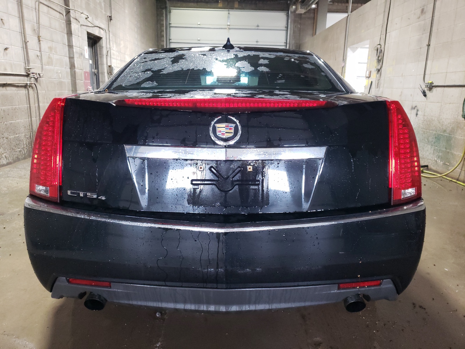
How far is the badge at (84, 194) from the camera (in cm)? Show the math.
Opposite edges: (67, 192), (105, 197)
Real span ≈ 14.8 cm
Span in the image = √((105 − 67)² + (197 − 192)²) = 38 px
Focal length ≈ 350 px
Distance = focal length × real span ÷ span in the image = 350 × 14.8 ÷ 38 = 136.3 cm
